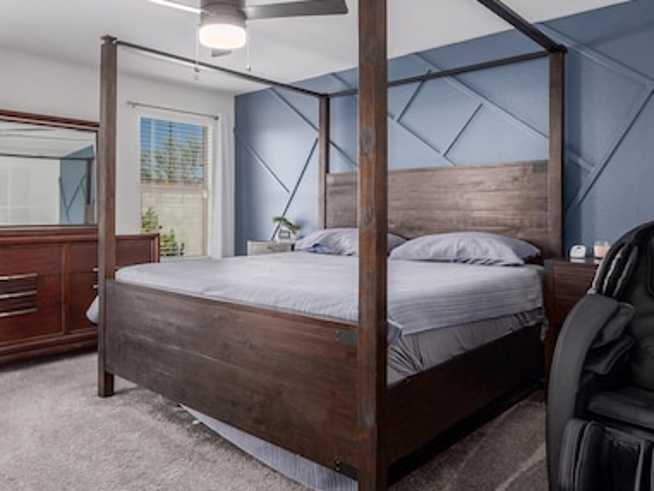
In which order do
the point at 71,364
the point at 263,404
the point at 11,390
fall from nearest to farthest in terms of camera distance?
the point at 263,404 → the point at 11,390 → the point at 71,364

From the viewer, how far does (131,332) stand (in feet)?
9.53

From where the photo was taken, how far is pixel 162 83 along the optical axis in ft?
16.6

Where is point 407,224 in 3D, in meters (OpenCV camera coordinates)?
(0.62, -0.18, 4.35)

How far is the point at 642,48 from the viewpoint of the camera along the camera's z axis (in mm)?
3423

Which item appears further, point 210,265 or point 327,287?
point 210,265

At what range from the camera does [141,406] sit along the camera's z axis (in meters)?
3.03

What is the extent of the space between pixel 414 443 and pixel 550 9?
2.89 meters

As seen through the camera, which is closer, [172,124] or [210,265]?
[210,265]

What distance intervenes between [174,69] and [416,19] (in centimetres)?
222

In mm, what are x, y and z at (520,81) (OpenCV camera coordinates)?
(1339, -1154, 3880)

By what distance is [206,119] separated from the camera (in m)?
5.48

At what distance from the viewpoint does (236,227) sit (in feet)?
19.1

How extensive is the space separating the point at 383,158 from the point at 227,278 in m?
1.08

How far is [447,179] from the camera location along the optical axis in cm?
416

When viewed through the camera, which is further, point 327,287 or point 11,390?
point 11,390

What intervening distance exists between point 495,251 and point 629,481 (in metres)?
2.05

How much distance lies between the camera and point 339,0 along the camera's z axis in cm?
253

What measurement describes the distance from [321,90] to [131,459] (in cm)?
369

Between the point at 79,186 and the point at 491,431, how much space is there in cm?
361

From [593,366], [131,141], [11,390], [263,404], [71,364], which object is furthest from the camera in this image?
[131,141]

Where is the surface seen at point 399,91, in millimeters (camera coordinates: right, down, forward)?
(580, -1272, 4465)

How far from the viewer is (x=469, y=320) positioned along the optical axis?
2.52 meters
